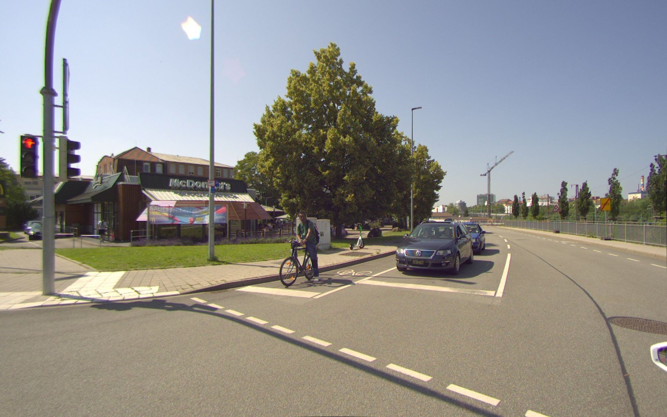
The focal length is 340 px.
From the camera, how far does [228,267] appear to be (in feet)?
30.1

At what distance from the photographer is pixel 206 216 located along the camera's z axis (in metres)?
18.7

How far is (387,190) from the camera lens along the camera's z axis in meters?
22.7

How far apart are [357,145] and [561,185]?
33535 mm

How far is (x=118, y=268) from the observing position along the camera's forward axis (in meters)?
8.96

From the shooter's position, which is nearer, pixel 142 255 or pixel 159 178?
pixel 142 255

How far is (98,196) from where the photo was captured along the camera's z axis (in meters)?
26.6

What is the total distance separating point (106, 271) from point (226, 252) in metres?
3.82

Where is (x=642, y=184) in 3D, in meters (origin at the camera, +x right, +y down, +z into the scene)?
(19.97, -1.67, 22.27)

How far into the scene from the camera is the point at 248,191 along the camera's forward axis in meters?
34.7

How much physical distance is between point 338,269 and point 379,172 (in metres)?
13.0

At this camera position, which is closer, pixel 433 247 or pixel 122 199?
pixel 433 247

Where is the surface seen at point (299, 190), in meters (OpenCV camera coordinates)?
(-2.16, -1.15, 20.22)

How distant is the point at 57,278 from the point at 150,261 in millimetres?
2368

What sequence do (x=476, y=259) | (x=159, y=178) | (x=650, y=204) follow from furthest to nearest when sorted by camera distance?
(x=159, y=178) → (x=650, y=204) → (x=476, y=259)

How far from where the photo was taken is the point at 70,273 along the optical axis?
8.31 metres

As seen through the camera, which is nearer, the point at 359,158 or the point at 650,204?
the point at 359,158

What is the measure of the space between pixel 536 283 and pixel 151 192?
26516 mm

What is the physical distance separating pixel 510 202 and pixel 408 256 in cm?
6779

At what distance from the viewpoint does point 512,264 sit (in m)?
11.1

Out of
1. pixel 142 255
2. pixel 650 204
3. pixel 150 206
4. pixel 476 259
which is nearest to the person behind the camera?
pixel 142 255

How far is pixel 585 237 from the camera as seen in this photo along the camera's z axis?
78.2 feet

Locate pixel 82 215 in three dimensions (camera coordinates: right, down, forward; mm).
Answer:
(-25714, 473, 34684)
